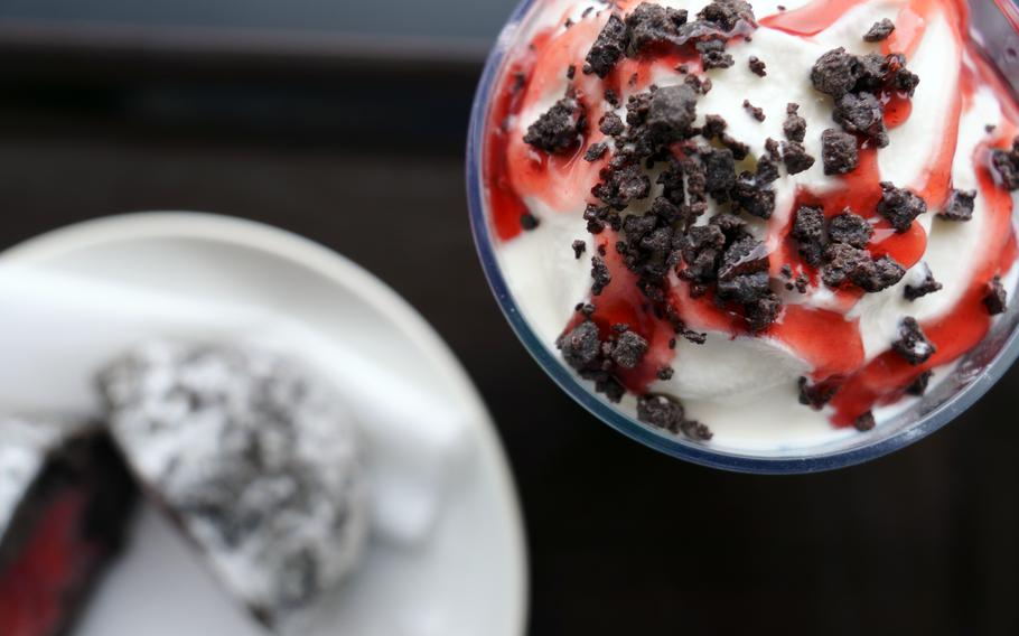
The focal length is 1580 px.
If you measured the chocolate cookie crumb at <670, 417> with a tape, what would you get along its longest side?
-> 1.2 centimetres
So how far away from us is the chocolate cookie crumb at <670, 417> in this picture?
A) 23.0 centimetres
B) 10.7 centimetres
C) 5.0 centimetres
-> A
